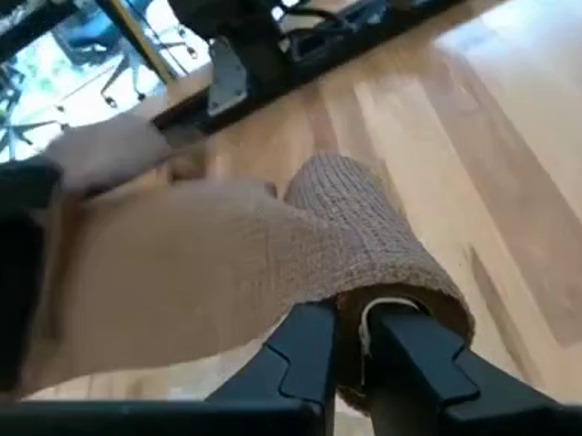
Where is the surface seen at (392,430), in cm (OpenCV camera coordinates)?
(1.6, 3.3, 7.5)

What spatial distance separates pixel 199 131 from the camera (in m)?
0.576

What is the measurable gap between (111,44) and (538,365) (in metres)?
3.120

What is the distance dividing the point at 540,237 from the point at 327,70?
0.312 m

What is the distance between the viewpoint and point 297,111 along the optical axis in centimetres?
51.7

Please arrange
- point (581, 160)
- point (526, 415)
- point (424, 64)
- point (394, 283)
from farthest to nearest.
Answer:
point (424, 64) → point (581, 160) → point (394, 283) → point (526, 415)

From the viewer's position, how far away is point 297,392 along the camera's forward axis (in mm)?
60

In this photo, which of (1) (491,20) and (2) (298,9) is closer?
(1) (491,20)

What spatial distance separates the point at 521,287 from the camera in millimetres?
286

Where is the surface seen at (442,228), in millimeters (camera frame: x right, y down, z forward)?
(105, 7, 338)

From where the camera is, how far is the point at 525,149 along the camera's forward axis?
34.4 centimetres

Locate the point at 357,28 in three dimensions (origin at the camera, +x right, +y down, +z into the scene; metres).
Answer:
(0.070, -0.198, 0.514)

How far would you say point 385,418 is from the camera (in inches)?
3.12

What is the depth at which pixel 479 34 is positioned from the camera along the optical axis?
1.466 feet

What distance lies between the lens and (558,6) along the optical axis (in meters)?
0.416

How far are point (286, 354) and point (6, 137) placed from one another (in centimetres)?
358.2

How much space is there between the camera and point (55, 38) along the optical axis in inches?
109.92

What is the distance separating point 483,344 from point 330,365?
238 mm

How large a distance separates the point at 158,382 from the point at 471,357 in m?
0.354

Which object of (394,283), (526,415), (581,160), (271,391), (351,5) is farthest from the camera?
(351,5)

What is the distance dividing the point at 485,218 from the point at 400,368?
281 millimetres

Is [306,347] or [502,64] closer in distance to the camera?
[306,347]

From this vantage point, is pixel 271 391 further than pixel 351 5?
No
